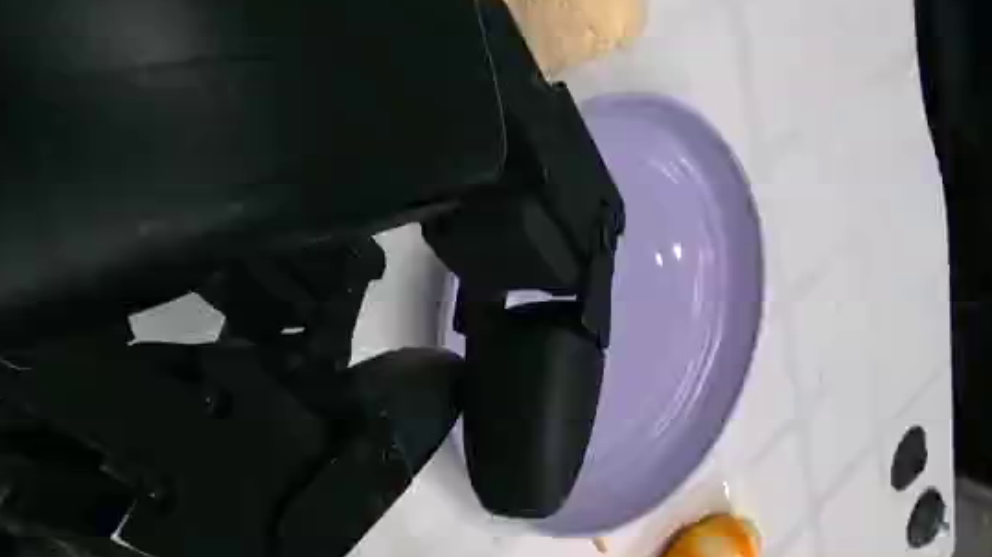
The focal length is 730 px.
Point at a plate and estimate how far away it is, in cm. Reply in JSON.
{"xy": [689, 272], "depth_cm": 36.8}
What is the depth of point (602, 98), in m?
0.281
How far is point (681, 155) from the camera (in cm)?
33.6
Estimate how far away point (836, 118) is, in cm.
43.1
